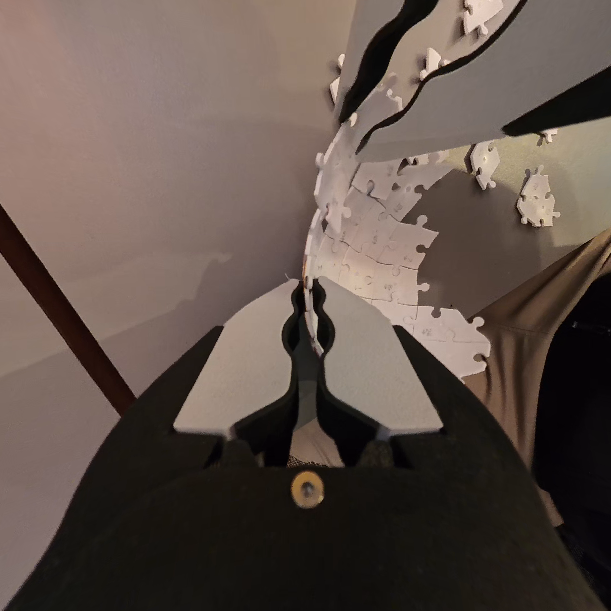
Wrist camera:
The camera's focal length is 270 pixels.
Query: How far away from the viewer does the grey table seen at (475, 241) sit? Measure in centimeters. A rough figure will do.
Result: 21 cm
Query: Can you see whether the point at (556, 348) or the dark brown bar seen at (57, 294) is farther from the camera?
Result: the point at (556, 348)
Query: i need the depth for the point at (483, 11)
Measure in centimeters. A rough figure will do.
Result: 17 cm
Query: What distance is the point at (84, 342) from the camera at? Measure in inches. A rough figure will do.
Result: 5 in
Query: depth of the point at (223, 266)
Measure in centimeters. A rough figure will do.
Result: 14 cm
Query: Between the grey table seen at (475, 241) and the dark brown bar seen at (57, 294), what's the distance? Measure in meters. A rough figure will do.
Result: 0.27 m
